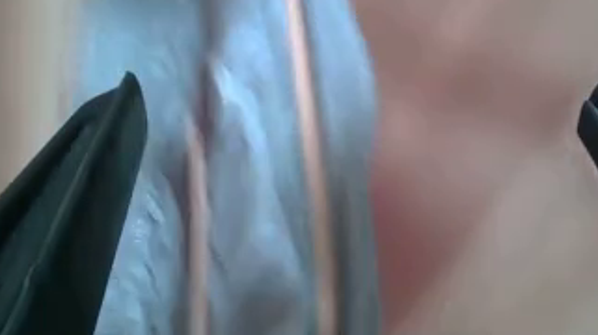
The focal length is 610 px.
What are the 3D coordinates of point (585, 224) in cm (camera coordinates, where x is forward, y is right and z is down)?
(59.2, 28.5, 5.6)

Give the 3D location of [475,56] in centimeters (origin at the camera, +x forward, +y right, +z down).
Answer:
(50.6, 15.2, -9.4)

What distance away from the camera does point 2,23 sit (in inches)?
21.44

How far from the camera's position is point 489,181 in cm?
59.5

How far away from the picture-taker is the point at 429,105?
551 mm

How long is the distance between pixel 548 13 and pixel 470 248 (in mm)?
284

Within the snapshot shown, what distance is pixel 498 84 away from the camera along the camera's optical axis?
0.52 metres

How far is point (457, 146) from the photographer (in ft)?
1.89

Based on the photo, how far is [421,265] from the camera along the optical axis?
71.0 cm

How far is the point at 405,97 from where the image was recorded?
550mm

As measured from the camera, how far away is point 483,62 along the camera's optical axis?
0.51 meters

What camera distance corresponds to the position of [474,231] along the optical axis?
643 millimetres

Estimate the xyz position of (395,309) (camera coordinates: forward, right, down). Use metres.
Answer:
(0.779, 0.125, 0.181)
